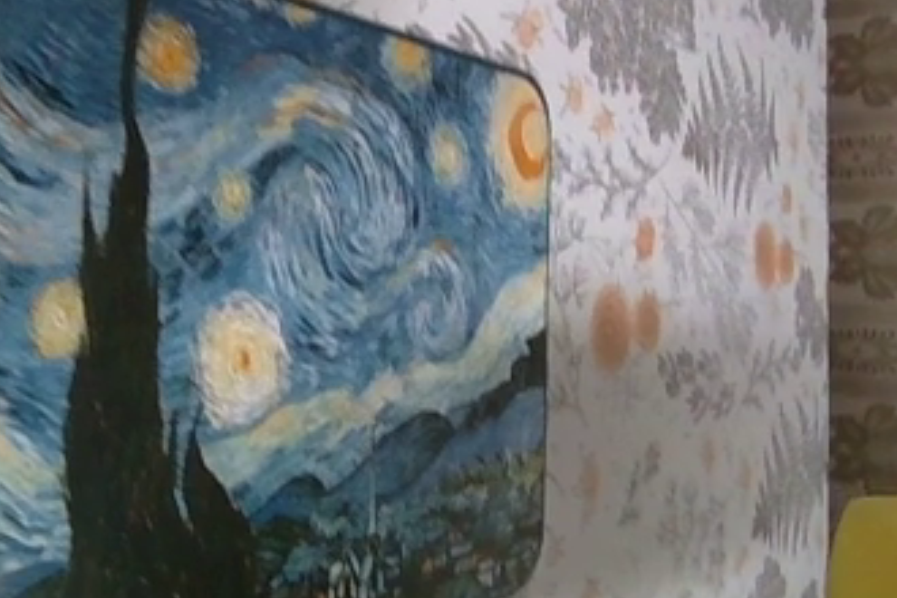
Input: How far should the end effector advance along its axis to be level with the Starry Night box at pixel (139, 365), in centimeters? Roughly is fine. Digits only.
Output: 7
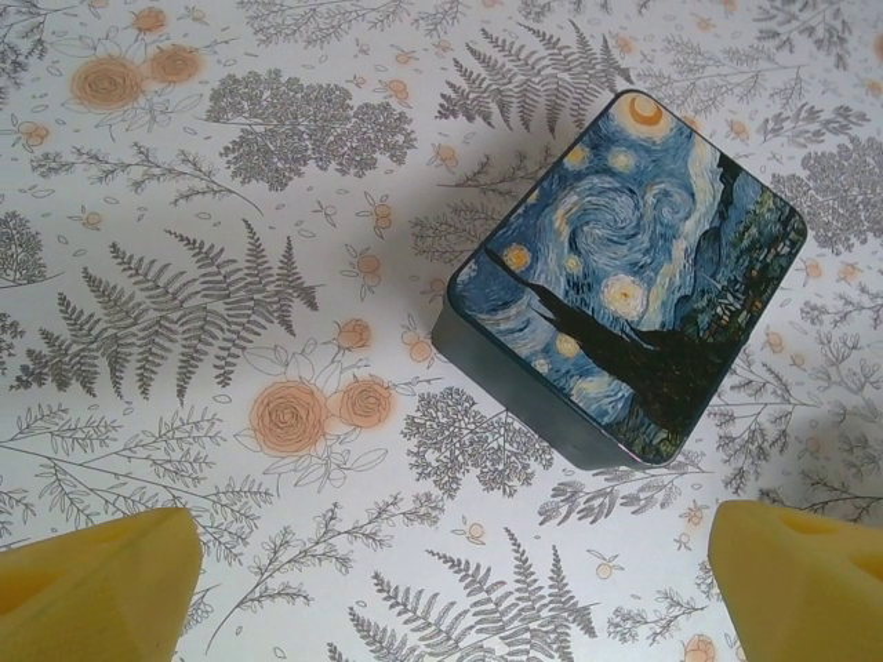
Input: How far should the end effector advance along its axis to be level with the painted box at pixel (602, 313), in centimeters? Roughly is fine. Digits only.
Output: 16
